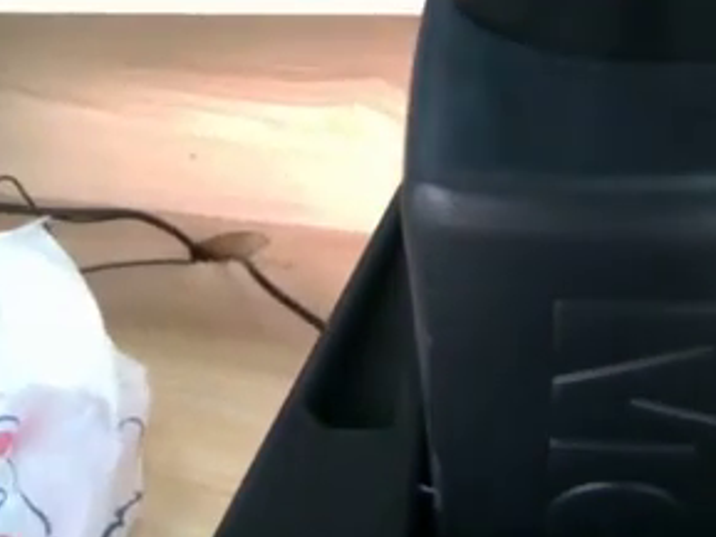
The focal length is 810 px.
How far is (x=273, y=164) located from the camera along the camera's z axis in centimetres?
53.8

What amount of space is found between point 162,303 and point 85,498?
0.233 m

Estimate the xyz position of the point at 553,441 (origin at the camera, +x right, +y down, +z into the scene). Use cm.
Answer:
(1.6, 1.4, 6.5)

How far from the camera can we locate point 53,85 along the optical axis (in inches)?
23.79

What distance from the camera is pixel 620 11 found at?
0.057 m

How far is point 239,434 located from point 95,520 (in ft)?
0.390

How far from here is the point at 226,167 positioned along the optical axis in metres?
0.558

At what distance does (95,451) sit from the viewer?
0.301m

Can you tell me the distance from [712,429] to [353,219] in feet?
1.526

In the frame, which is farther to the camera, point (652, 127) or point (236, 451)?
point (236, 451)

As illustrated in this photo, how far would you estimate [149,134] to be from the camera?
1.904 feet

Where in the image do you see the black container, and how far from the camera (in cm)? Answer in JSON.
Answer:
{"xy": [670, 340], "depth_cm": 5.6}

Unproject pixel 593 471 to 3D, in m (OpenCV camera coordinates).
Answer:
(0.020, 0.017, 0.067)

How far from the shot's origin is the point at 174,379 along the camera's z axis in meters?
0.443

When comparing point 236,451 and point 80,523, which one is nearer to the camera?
point 80,523

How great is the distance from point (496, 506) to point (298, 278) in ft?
1.440

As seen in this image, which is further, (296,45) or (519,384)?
(296,45)

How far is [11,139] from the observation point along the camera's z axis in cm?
64.6
